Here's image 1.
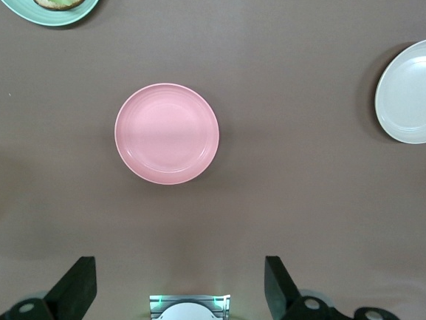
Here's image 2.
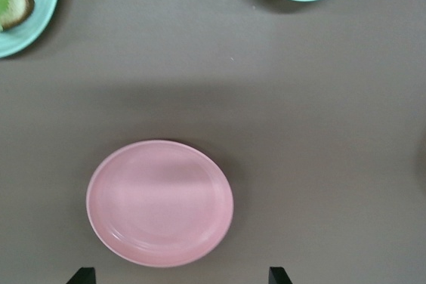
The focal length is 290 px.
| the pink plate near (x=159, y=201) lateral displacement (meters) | left: 0.051 |
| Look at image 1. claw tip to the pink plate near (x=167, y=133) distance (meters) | 0.419 |
